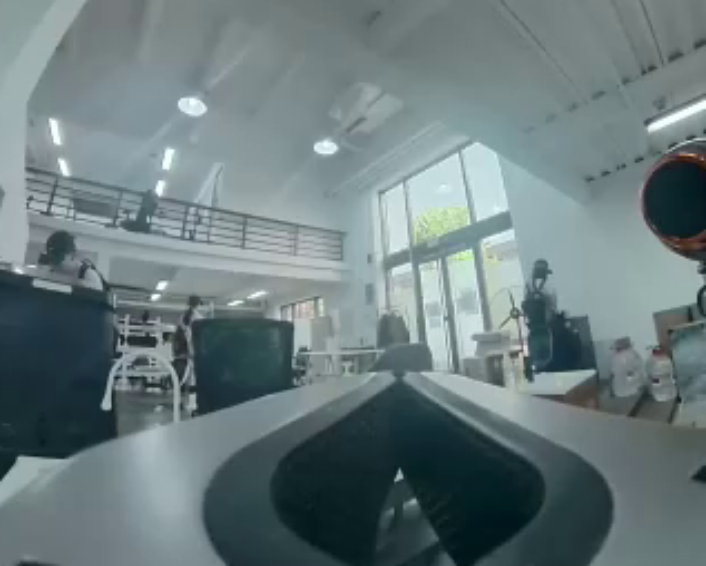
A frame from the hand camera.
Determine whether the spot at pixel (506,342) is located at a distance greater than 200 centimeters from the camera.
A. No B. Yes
B
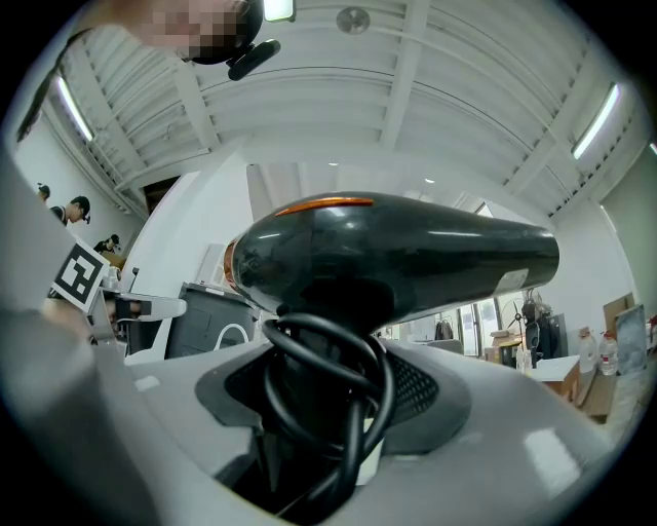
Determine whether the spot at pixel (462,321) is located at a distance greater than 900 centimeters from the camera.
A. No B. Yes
A
